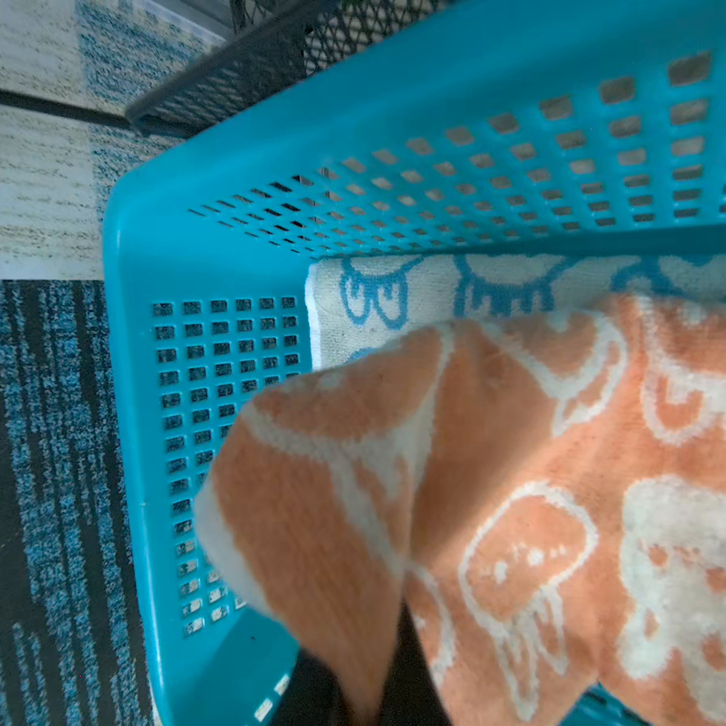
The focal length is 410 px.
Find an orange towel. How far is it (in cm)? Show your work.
Pixel: (686, 503)
Edge pixels: (581, 308), (581, 694)
Size in pixels = 694 - 308 = 386 px
Real size ≈ 10.7 cm
Distance = focal length * real size / size in pixels = 410 * 10.7 / 386 = 11.4 cm
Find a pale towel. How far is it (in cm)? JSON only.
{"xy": [497, 283], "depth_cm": 16.0}
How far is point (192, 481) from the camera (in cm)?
21.1
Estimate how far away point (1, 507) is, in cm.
18.1
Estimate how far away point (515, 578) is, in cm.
11.2
